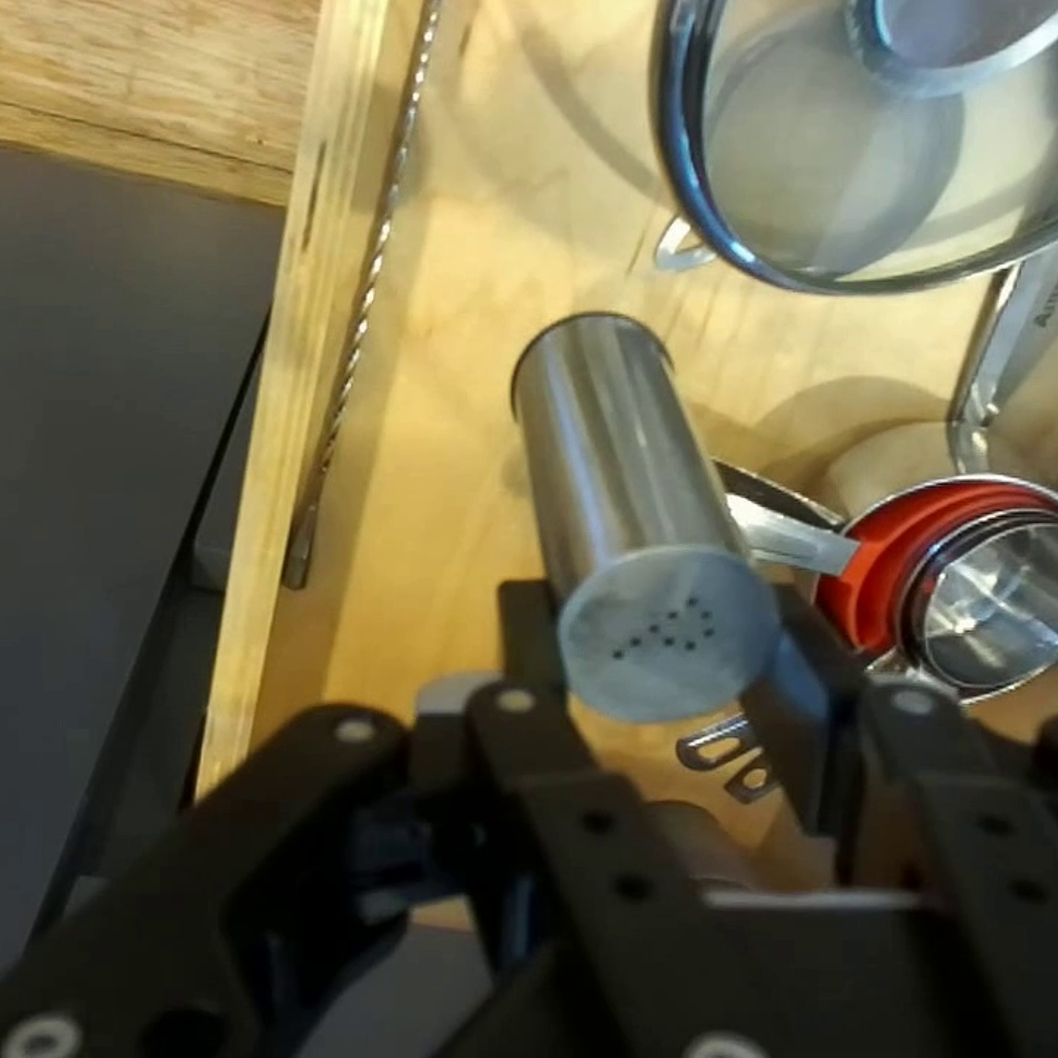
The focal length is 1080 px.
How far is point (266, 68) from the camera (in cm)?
85.2
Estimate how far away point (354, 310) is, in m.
0.32
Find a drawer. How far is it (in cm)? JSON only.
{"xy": [478, 225], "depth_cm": 30.9}
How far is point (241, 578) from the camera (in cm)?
26.5
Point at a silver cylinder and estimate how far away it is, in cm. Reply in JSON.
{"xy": [667, 600], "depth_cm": 15.5}
